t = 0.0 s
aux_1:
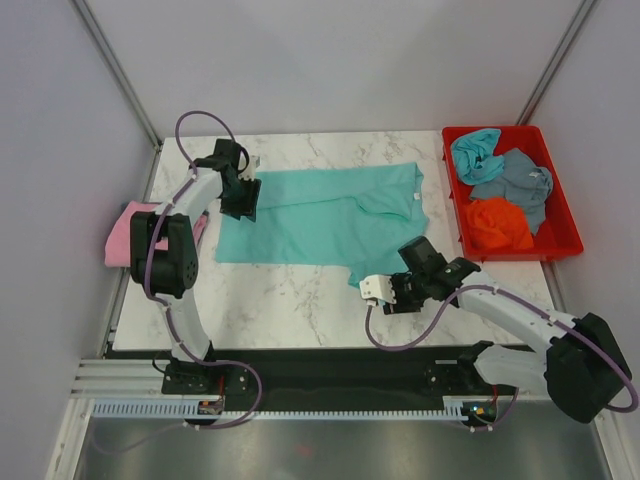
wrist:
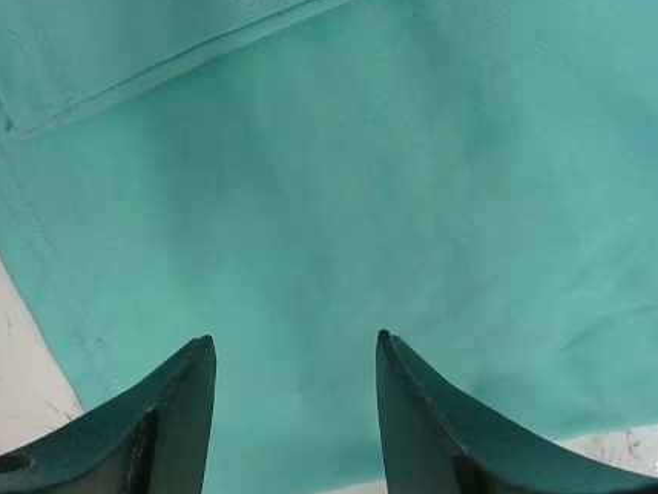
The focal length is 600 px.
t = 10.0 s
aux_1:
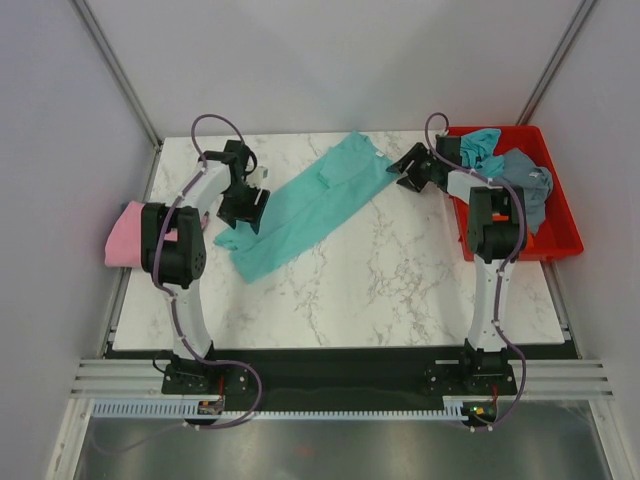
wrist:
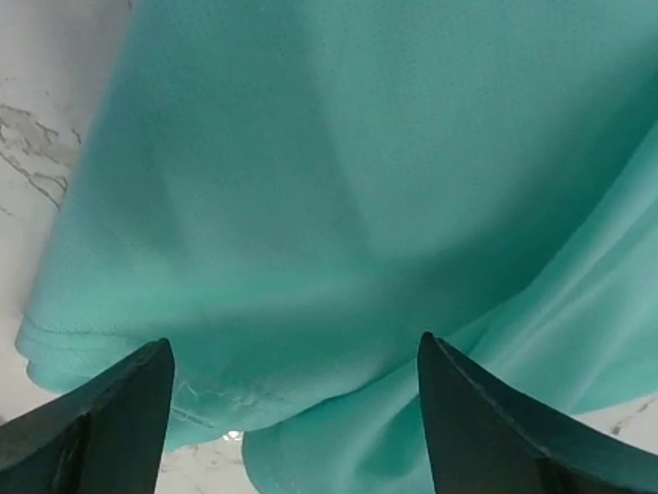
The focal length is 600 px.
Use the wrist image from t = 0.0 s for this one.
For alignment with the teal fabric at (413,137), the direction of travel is right.
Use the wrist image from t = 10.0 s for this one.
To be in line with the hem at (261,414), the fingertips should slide 1.0 cm to the left.
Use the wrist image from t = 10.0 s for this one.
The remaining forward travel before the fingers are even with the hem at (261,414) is 0.9 cm.
